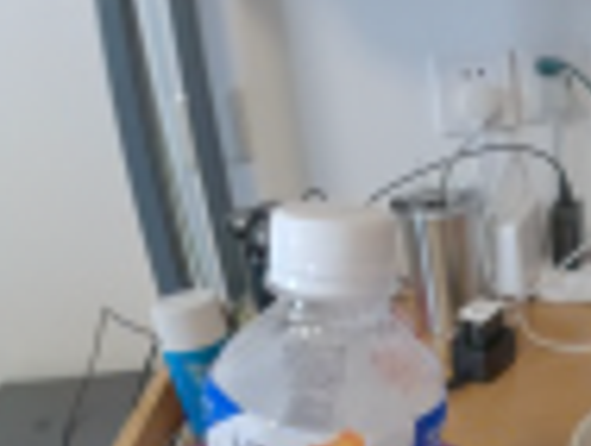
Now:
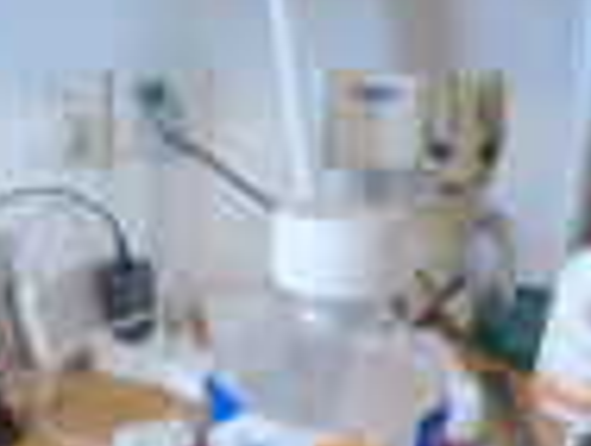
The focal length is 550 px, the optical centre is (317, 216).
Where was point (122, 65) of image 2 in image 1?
[522, 45]
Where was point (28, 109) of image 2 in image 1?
[444, 85]
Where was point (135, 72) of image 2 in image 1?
[533, 49]
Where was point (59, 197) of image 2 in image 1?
[477, 160]
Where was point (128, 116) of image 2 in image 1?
[534, 86]
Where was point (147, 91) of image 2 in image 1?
[548, 64]
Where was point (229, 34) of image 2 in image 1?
out of view
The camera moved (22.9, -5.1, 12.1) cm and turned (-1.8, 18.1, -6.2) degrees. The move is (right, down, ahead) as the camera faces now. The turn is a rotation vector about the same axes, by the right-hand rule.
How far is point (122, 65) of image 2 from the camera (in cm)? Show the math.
In image 1: (522, 45)
Lens distortion: too large to triangulate
Estimated depth ≈ 44.8 cm
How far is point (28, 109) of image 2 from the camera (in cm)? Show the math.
In image 1: (444, 85)
Lens distortion: too large to triangulate
Estimated depth ≈ 43.9 cm
